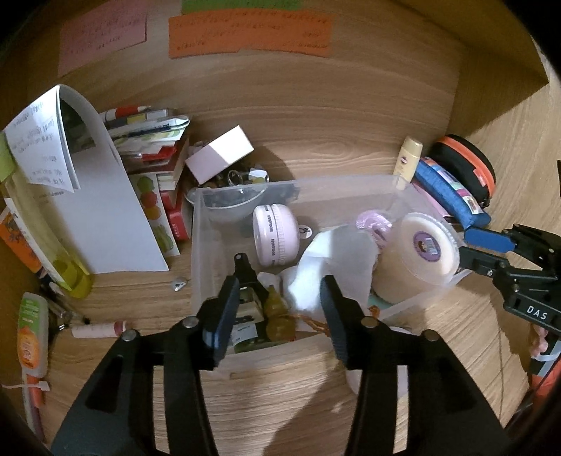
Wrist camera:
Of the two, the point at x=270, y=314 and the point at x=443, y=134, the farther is the point at x=443, y=134.
